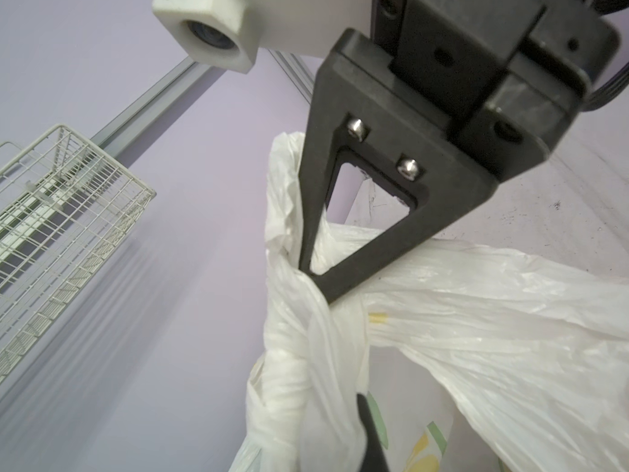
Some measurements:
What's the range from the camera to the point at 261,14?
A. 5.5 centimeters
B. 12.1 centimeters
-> B
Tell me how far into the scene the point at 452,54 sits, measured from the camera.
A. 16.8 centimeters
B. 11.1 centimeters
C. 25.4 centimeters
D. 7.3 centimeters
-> D
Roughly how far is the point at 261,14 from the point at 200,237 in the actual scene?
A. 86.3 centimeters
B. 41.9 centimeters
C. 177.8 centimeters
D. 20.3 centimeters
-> B
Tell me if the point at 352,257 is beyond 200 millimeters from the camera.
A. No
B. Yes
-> A
